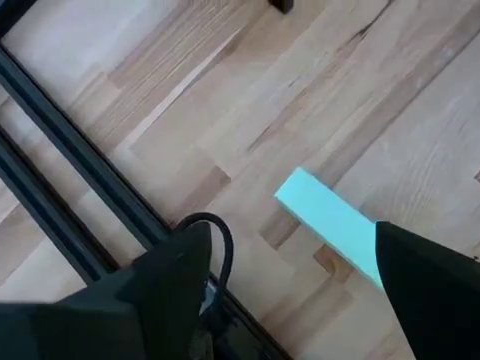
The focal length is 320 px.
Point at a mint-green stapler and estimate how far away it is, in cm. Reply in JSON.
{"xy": [328, 216], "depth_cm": 20.6}
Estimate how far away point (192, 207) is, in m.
0.266
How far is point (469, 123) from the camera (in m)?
0.239
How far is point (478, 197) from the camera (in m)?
0.233
